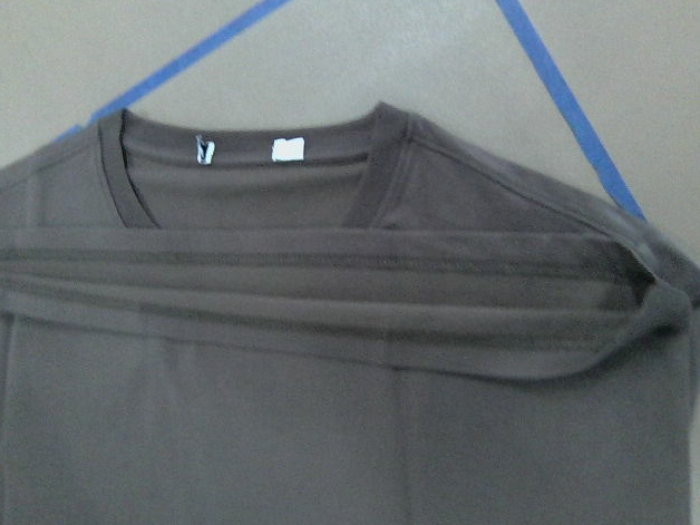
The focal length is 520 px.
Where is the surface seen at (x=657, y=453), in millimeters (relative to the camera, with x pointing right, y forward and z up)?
(146, 244, -91)

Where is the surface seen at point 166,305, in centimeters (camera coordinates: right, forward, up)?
(-10.8, 30.5, -2.6)

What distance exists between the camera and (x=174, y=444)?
30.8 cm

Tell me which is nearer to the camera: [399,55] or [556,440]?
[556,440]

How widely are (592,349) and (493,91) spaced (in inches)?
5.71

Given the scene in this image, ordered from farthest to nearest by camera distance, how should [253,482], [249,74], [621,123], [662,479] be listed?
1. [249,74]
2. [253,482]
3. [621,123]
4. [662,479]

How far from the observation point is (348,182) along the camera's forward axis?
28.8cm

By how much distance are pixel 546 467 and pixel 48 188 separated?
345mm

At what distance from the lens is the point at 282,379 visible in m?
0.295

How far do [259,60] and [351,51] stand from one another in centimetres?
5.8

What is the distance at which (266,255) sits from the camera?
292 millimetres

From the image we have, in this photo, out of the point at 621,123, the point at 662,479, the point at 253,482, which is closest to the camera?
the point at 662,479

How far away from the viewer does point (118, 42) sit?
0.342 metres

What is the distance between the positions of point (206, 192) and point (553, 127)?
0.201 m

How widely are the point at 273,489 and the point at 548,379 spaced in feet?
0.529

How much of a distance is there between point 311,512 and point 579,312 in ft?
0.582

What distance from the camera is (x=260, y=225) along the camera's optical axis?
0.300 meters

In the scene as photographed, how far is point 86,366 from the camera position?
1.085 feet

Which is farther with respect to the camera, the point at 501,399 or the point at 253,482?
the point at 253,482

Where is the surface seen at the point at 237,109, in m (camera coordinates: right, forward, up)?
(-0.069, 0.318, 0.094)

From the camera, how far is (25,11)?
364 mm

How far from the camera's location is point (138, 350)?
12.61 inches

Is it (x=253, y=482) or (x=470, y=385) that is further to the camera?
(x=253, y=482)
